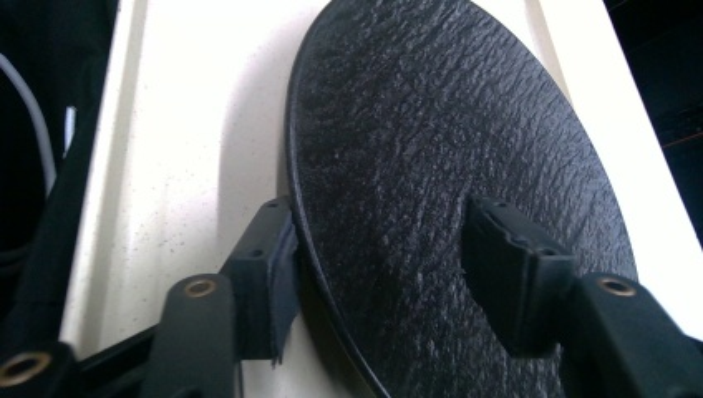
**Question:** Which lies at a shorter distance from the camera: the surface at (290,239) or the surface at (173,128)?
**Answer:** the surface at (290,239)

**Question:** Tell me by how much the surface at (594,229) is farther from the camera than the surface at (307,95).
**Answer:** 10.3 cm

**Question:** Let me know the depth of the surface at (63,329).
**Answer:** 7.6 cm

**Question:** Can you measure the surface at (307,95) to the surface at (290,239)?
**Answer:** 4.0 cm

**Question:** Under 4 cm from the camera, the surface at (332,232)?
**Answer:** nope

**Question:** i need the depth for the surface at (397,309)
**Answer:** 9.9 cm

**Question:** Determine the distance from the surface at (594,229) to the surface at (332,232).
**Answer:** 16.5 cm

